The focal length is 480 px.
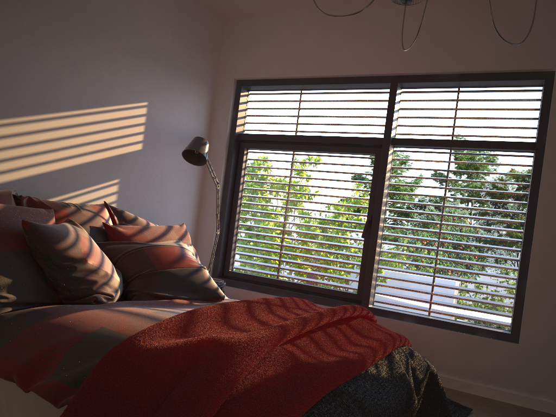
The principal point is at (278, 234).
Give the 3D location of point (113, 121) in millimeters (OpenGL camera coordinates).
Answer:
(-1206, 832, -3519)

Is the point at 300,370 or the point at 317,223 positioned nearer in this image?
the point at 300,370

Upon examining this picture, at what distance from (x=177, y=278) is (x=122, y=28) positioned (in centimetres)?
199

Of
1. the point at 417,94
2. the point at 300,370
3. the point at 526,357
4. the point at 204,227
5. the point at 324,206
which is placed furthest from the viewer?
the point at 204,227

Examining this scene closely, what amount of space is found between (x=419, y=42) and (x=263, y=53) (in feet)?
4.58

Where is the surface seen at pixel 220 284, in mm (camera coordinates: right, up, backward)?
(-484, -413, -4028)

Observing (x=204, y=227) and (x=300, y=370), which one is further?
(x=204, y=227)

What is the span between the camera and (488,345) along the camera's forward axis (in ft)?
11.3

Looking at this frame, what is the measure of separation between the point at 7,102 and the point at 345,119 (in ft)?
8.46

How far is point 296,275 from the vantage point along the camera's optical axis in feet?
14.2

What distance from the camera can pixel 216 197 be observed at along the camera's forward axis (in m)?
4.10

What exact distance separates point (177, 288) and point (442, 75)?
2.60 m

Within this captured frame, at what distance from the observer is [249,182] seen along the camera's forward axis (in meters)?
4.59

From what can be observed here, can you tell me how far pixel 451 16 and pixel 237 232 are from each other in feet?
8.39

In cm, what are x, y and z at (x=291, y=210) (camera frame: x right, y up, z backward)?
(13, 22, -437)

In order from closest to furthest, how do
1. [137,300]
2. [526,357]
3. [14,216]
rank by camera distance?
[14,216]
[137,300]
[526,357]

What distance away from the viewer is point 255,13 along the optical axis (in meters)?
4.35

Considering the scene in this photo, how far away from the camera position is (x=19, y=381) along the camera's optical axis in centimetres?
173

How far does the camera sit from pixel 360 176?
13.5 feet

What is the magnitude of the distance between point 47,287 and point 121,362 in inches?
36.0

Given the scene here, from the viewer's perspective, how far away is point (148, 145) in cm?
388

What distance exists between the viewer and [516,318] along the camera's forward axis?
3.42 m

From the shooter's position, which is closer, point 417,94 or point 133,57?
point 133,57
